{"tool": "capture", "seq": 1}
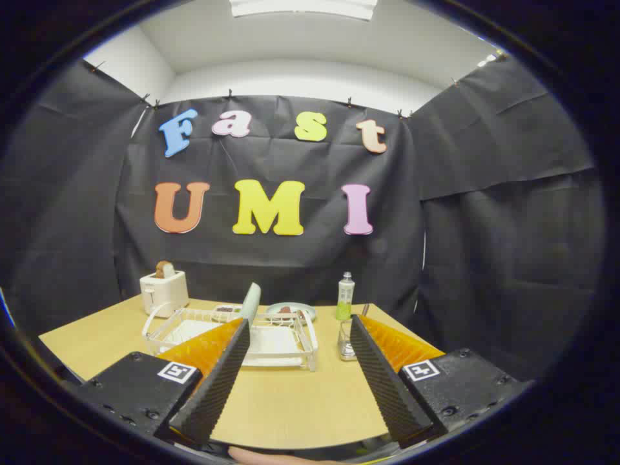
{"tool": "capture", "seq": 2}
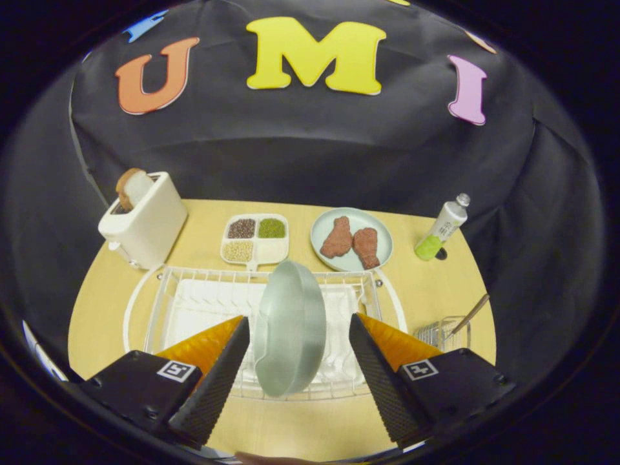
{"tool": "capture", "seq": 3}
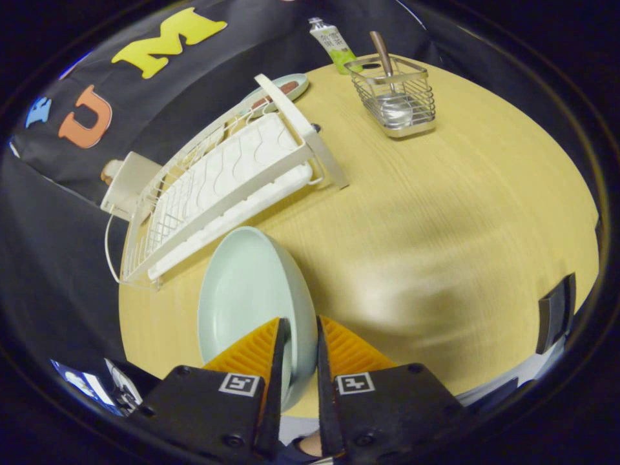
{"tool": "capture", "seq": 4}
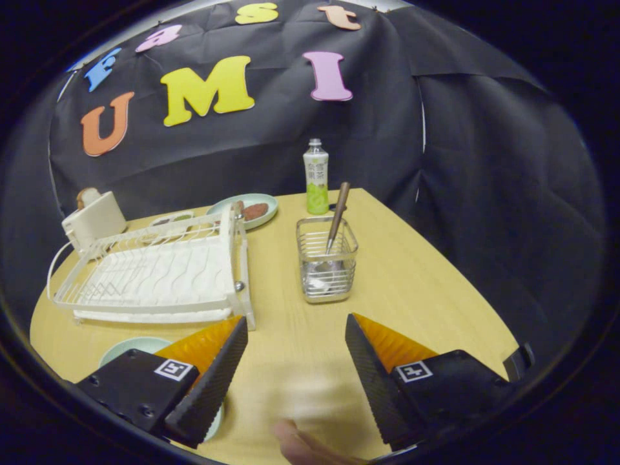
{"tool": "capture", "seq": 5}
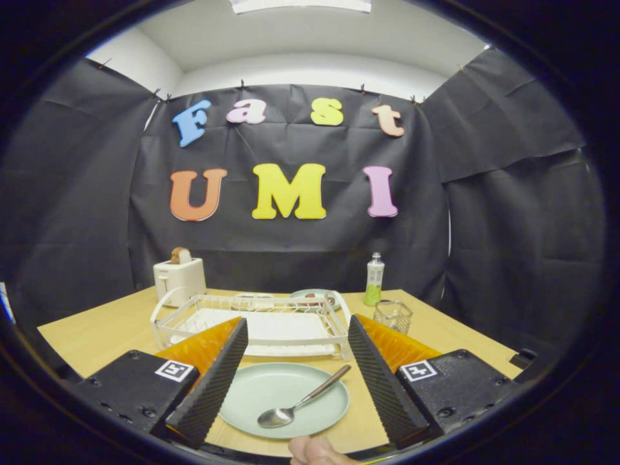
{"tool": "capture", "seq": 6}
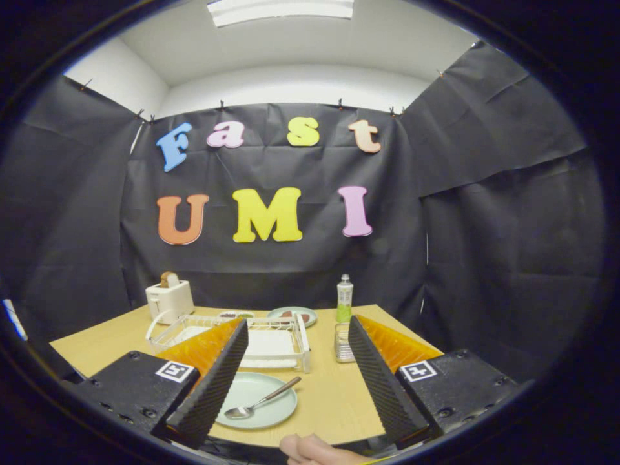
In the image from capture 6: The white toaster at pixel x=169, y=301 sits 58 cm from the camera.
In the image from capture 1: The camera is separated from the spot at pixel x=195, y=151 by 90 cm.
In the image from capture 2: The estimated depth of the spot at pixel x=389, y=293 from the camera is 41 cm.
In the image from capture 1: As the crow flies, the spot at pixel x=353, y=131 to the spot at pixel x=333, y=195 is 51 cm.
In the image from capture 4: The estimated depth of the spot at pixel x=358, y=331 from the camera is 12 cm.
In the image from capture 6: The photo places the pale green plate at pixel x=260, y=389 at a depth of 30 cm.
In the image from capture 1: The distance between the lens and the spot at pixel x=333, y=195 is 105 cm.
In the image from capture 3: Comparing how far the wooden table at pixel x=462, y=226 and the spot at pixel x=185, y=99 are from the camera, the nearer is the wooden table at pixel x=462, y=226.
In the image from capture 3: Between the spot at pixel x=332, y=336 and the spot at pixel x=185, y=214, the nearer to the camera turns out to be the spot at pixel x=332, y=336.
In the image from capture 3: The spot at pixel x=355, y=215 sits 20 cm from the camera.
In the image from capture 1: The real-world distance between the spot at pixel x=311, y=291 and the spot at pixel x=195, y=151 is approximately 104 cm.
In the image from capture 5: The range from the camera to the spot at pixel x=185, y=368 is 6 cm.
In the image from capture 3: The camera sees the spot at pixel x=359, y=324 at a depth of 15 cm.
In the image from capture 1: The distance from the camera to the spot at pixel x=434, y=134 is 91 cm.
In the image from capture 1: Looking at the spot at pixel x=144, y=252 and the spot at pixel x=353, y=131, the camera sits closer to the spot at pixel x=144, y=252.
